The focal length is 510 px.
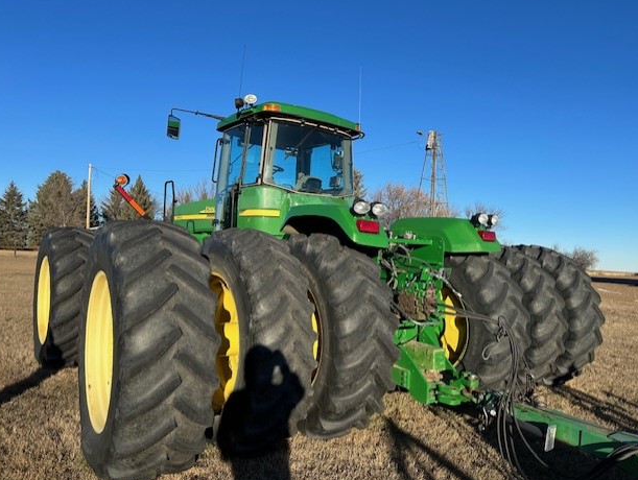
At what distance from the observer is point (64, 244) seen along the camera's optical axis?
5625 mm

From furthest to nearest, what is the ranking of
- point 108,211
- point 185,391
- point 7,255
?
point 108,211, point 7,255, point 185,391

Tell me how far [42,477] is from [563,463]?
3.44 meters

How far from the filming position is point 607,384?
590 cm

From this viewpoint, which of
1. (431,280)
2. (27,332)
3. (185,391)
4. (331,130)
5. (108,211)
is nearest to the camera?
(185,391)

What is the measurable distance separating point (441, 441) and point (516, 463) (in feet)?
2.46

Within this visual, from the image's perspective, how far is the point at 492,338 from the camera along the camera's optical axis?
424 cm

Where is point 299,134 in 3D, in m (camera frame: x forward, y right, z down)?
(5.47, -0.21, -1.13)

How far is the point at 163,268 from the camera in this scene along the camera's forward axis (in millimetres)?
2724

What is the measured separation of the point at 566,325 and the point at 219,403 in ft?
11.9

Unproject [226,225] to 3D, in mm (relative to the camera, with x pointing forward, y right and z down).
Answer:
(5700, -1032, -157)

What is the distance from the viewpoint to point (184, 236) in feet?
9.77

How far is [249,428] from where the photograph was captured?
3048mm

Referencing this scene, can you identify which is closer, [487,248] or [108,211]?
[487,248]

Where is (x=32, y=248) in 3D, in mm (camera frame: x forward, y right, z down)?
(61963, -34470, 1066)

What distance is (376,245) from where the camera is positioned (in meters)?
3.92

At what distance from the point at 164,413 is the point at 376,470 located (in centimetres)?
155

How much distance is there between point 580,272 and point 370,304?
129 inches

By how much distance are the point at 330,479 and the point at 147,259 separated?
70.4 inches

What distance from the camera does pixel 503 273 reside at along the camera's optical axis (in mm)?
4529

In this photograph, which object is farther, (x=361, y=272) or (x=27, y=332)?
(x=27, y=332)

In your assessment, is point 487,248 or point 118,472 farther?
point 487,248

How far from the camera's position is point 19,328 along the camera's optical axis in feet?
26.0
